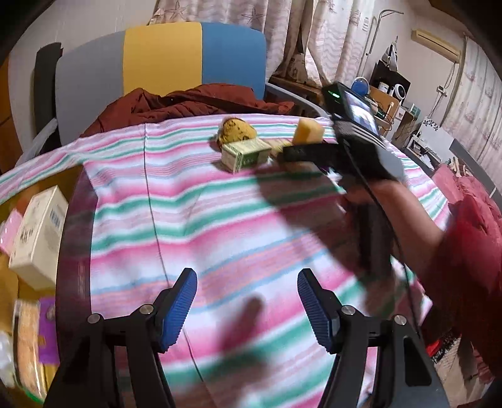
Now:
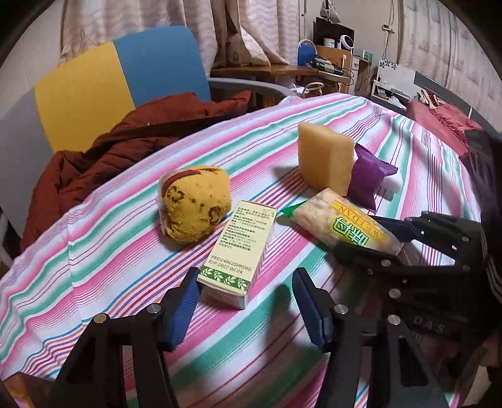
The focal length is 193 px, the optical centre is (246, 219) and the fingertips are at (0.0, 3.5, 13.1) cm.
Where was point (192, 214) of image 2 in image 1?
[235, 133]
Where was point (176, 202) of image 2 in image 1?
[231, 126]
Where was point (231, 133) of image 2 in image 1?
[266, 120]
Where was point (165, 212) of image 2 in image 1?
[222, 131]
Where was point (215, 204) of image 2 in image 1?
[247, 135]
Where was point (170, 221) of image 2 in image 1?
[223, 134]
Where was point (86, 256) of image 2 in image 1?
[158, 143]
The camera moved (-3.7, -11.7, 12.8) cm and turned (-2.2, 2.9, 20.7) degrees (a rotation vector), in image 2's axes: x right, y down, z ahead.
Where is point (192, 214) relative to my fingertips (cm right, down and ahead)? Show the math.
In image 1: (235, 133)
Lens distortion: too large to triangulate
Estimated depth ≈ 13.3 cm
Right of the camera ≈ -3.9 cm
Down from the camera ≈ -0.3 cm
From the fingertips = (right, down, depth) − fingertips = (-3.9, -0.3, 13.3) − (0.0, 3.5, 13.1) = (-3.9, -3.8, 0.2) cm
Between the fingers? no
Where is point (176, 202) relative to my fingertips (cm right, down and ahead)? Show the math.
In image 1: (231, 126)
Lens distortion: too large to triangulate
Estimated depth ≈ 13.0 cm
Right of the camera ≈ -4.9 cm
Down from the camera ≈ -1.2 cm
From the fingertips = (right, down, depth) − fingertips = (-4.9, -1.2, 13.0) − (0.0, 3.5, 13.1) = (-4.9, -4.7, -0.1) cm
Between the fingers? no
